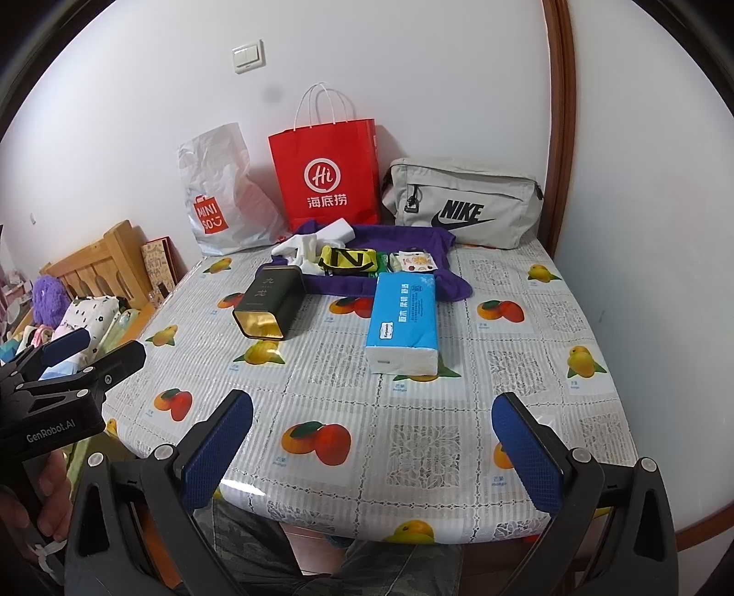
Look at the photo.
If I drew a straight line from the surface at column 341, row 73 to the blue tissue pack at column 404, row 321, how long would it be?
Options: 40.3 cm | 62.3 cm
62.3 cm
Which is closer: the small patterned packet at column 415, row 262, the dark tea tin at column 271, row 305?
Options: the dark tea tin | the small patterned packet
the dark tea tin
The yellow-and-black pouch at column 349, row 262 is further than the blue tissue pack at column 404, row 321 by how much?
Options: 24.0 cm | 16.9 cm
16.9 cm
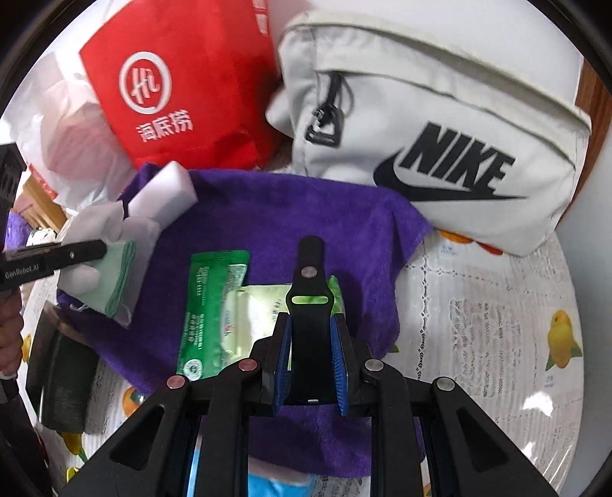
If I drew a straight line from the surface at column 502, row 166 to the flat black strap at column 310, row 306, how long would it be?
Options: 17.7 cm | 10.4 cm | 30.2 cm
17.7 cm
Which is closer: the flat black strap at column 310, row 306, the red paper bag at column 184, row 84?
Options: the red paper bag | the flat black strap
the flat black strap
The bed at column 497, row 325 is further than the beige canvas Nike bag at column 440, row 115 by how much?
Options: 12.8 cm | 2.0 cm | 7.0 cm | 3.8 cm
2.0 cm
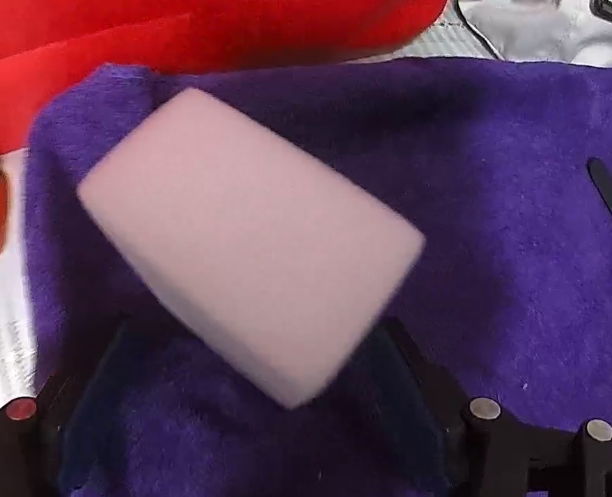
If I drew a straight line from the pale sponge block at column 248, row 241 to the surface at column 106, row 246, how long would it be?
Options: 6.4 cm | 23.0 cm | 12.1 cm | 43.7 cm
6.4 cm
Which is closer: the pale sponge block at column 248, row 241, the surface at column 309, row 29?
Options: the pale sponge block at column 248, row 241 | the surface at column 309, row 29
the pale sponge block at column 248, row 241
